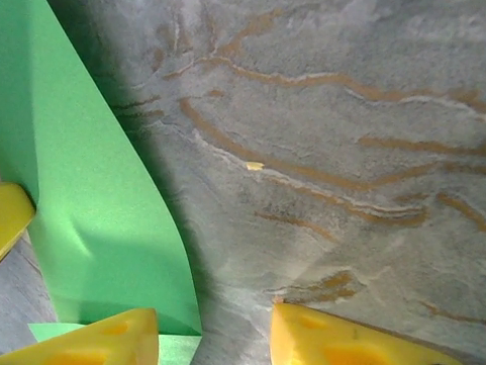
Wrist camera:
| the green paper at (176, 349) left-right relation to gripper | Left |
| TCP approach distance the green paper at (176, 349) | 17 millimetres |
